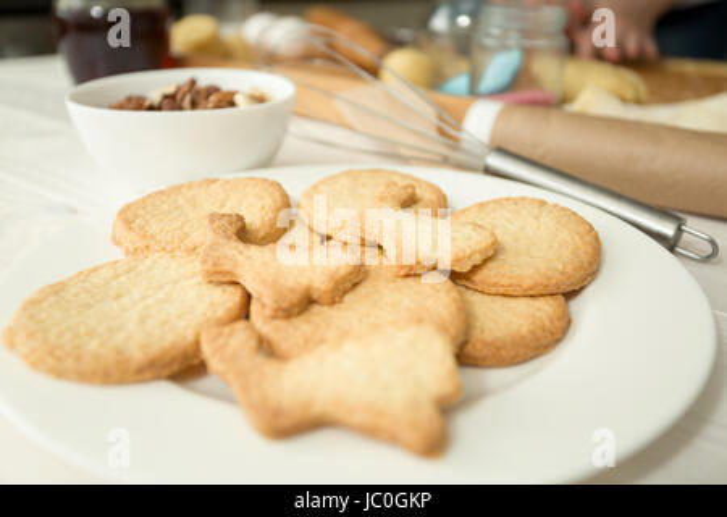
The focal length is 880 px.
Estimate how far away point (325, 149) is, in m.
0.429
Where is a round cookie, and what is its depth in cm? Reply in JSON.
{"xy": [365, 314], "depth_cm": 26.0}
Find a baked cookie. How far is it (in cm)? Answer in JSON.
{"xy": [341, 383], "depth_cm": 23.1}
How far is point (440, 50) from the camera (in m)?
0.544
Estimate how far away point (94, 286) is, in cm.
26.8
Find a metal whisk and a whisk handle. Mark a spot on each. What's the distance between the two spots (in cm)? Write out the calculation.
Metal whisk: pixel (437, 131), depth ~ 41.1 cm
Whisk handle: pixel (603, 201), depth ~ 33.0 cm
Gap in the image plane ~ 6.7 cm
Depth gap = 41.1 - 33.0 = 8.1 cm
Total distance = sqrt(gap in the image plane**2 + depth gap**2) = sqrt(6.7**2 + 8.1**2) = 10.5 cm
